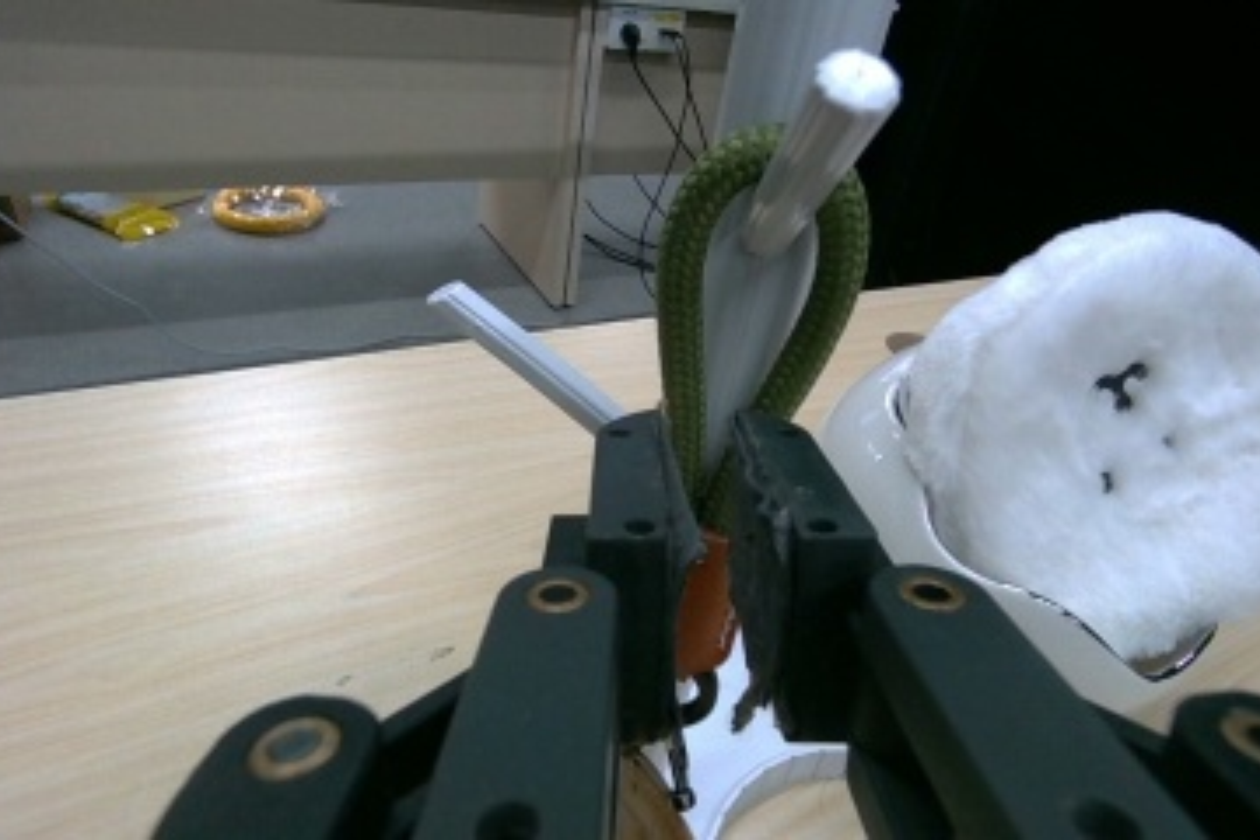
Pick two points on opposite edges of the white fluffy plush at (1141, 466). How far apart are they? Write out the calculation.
True size: about 12.3 cm
Edge pixels: (1042, 250), (1212, 619)
Size in the image = sqrt((1212 - 1042)^2 + (619 - 250)^2) = 406 px
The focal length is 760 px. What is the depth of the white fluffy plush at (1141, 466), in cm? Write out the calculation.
Distance from the camera = focal length * true size / size in the image = 760 * 12.3 / 406 = 23.0 cm
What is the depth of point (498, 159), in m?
1.611
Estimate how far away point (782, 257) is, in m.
0.091
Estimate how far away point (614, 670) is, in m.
0.062
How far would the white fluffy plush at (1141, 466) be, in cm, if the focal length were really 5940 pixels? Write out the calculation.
Distance from the camera = focal length * true size / size in the image = 5940 * 12.3 / 406 = 180.0 cm
